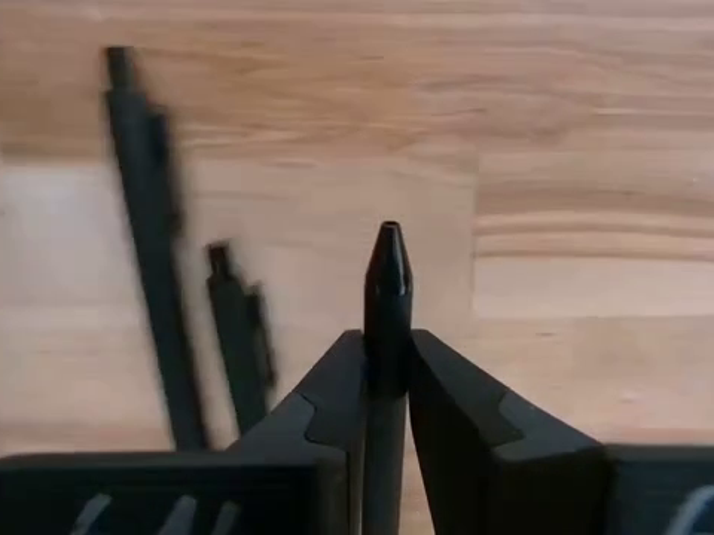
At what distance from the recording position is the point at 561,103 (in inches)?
4.53

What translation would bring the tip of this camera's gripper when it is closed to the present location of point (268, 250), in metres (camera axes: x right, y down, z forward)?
(-0.031, -0.023, 0.015)

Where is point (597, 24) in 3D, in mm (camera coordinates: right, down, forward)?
(54, -55, 110)

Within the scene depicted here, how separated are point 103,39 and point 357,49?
0.193 ft

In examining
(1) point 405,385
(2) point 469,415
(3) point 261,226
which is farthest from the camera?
(3) point 261,226

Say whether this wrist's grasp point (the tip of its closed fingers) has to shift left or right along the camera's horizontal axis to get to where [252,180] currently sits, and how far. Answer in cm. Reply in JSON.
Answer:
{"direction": "left", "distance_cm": 3.4}

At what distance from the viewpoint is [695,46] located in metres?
0.112

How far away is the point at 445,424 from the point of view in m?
0.076

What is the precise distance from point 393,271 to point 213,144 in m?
0.055

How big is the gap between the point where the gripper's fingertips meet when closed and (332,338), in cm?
2.7

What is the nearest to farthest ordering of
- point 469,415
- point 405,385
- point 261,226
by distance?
point 469,415
point 405,385
point 261,226

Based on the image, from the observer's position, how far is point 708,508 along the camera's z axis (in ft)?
0.119

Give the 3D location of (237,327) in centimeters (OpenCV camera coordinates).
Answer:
(-3.1, 1.6, 12.6)

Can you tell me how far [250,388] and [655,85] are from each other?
0.126 metres

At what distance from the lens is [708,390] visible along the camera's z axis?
13.9cm

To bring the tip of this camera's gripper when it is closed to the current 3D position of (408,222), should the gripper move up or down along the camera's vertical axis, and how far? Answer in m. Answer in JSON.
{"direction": "up", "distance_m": 0.030}

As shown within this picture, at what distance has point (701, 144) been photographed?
0.118 meters

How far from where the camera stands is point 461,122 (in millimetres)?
116

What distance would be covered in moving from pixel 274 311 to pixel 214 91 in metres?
0.057

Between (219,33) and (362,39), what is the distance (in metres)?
0.033

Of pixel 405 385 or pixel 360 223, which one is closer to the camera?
pixel 405 385

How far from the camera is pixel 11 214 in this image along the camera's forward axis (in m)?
0.121

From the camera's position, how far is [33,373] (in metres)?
0.135

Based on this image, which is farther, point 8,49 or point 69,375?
point 69,375

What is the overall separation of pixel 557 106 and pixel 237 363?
4.05 inches

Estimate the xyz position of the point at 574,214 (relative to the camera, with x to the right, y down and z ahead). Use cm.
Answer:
(5.5, -1.3, 12.3)

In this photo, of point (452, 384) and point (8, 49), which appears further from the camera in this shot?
point (8, 49)
